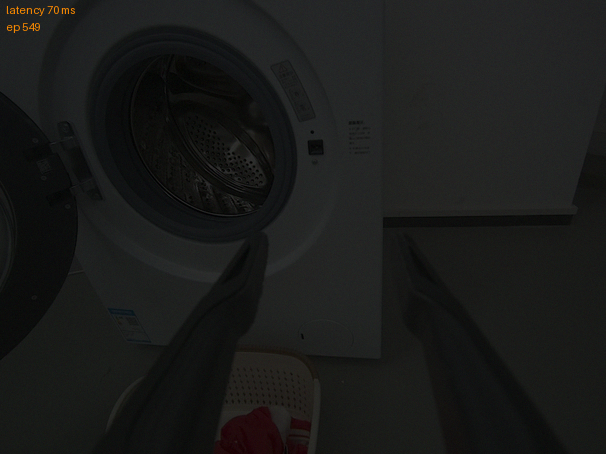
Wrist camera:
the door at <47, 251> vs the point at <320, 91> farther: The door at <47, 251>.
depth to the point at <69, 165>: 538 mm.
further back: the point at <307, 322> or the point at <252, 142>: The point at <252, 142>.
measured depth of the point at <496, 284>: 832 mm.
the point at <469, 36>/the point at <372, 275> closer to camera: The point at <372, 275>.
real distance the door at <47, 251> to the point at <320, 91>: 495 mm.
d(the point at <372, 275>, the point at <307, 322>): 180 mm.
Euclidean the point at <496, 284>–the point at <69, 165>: 1003 mm.
